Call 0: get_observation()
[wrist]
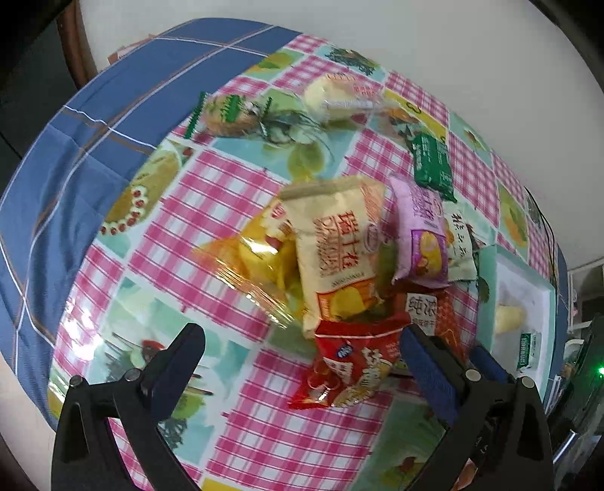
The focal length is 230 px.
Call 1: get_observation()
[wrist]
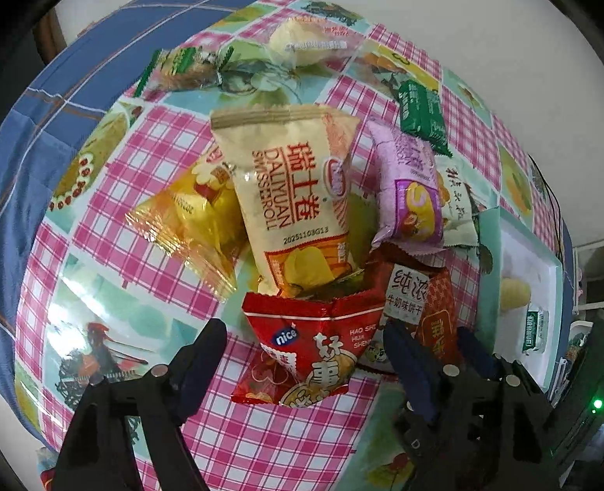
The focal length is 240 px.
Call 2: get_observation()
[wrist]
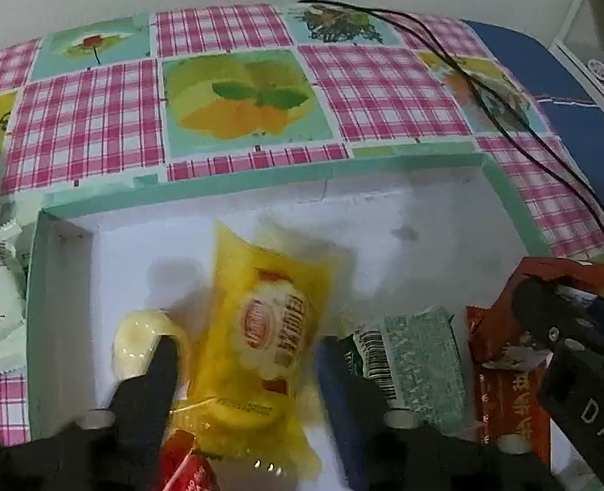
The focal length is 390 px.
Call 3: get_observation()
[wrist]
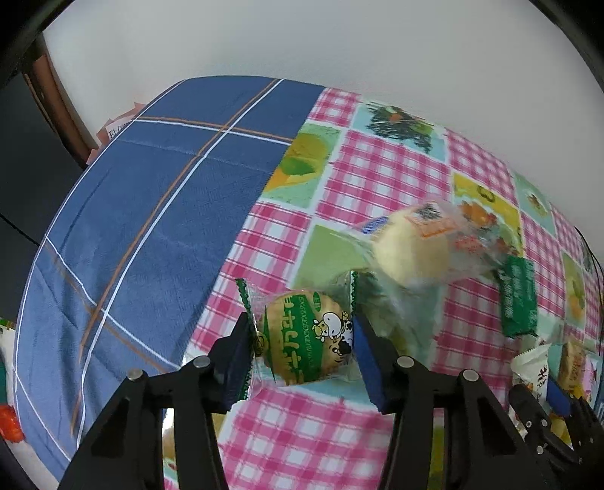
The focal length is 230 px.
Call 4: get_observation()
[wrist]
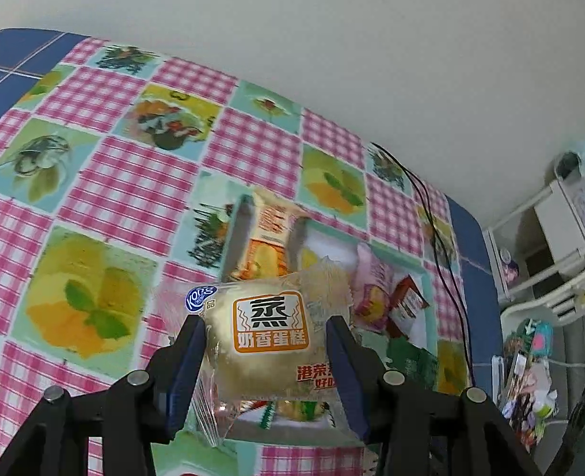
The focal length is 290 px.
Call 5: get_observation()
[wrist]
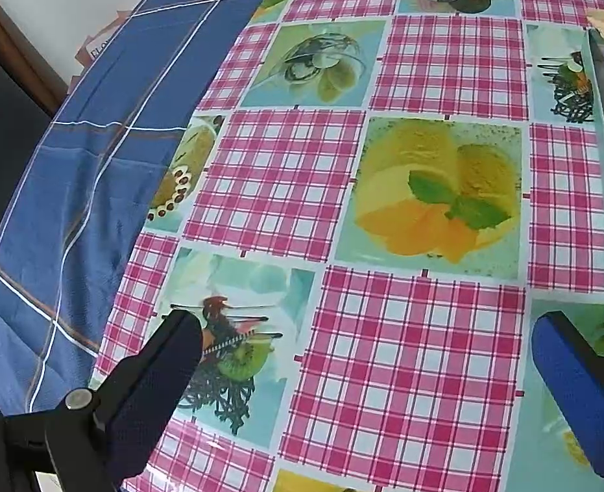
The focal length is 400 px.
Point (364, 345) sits 22.3 centimeters from the camera.
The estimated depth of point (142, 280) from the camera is 29.9 centimeters.
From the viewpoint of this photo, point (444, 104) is 26.9 centimeters away.
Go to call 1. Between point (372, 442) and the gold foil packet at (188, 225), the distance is 19.4 centimeters.
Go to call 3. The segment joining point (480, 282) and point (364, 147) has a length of 17.3 centimeters.
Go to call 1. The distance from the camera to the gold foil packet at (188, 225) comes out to 10.0 centimeters.
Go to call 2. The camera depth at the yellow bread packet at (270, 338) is 14.2 centimeters.
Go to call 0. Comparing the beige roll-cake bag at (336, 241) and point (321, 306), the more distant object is point (321, 306).
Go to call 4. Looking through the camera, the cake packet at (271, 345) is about 10.7 centimeters away.
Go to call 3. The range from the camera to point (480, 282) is 16.2 centimeters.
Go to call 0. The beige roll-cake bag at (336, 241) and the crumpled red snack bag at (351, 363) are 6.8 centimeters apart.
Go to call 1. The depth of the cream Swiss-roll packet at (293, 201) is 9.6 centimeters.
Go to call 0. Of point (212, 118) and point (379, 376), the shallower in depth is point (379, 376).
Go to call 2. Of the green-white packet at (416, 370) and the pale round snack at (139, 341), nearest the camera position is the pale round snack.
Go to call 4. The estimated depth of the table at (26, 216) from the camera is 19.4 centimeters.
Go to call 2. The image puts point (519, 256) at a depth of 23.6 centimeters.
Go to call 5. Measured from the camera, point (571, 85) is 23.8 centimeters away.
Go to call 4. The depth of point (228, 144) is 35.4 centimeters.
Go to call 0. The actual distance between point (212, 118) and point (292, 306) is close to 17.6 centimeters.
